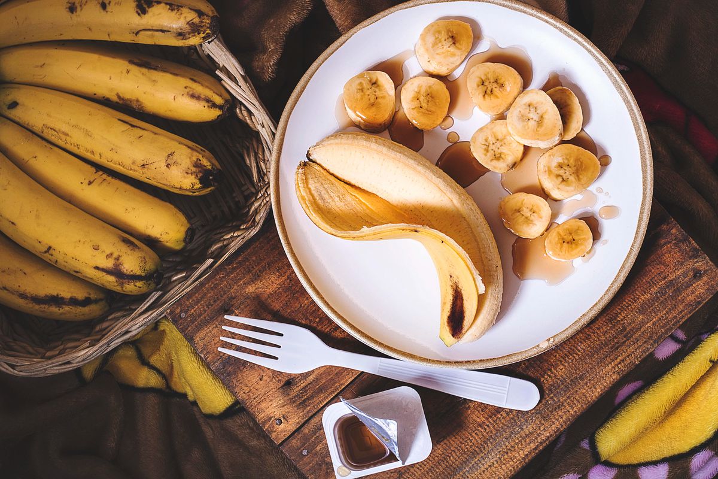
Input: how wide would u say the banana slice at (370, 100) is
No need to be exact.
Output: 0.03 m
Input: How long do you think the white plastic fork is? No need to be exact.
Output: 0.18 m
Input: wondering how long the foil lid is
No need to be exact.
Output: 0.04 m
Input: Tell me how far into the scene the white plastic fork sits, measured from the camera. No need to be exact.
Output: 0.37 m
